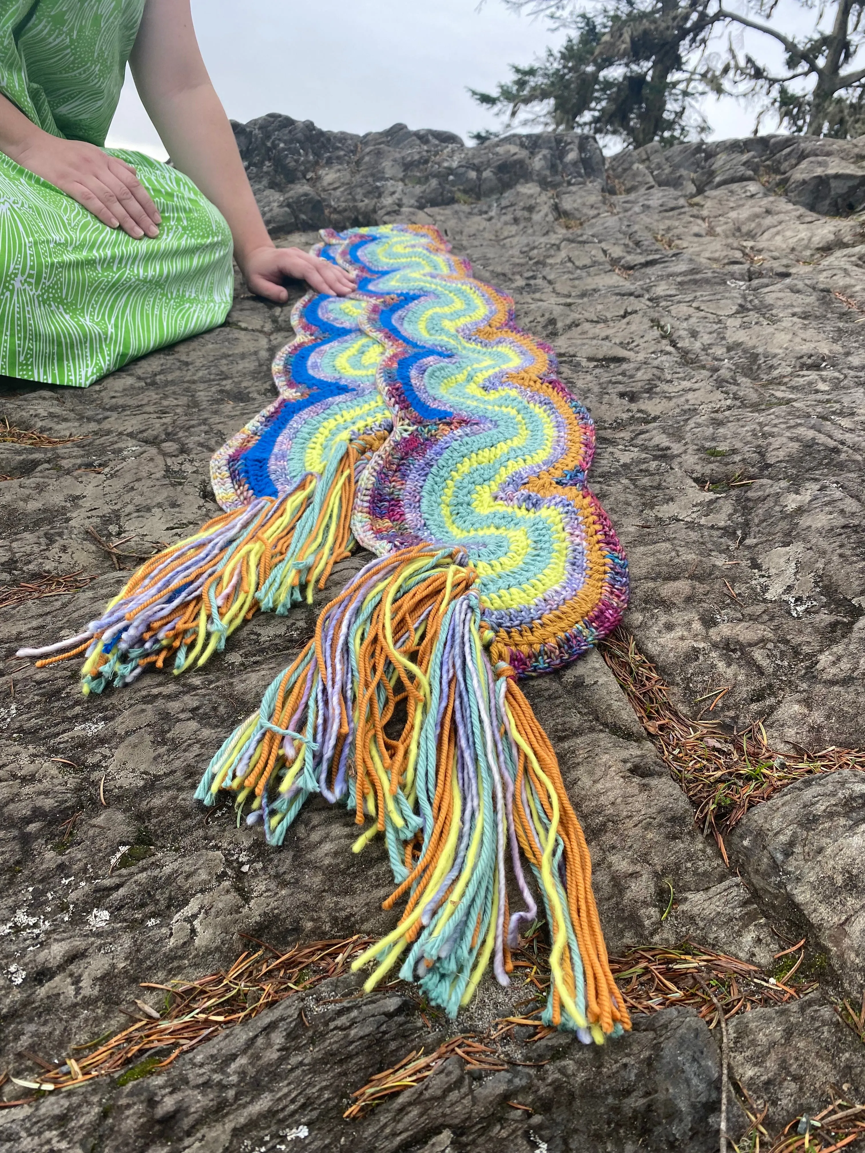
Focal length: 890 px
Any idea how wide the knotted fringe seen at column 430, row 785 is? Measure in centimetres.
15.9 cm.
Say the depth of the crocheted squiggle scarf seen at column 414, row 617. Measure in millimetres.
559 mm.
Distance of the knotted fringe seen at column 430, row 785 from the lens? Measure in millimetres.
483 mm.
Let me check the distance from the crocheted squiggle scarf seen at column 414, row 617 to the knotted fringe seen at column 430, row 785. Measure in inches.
4.6 in.
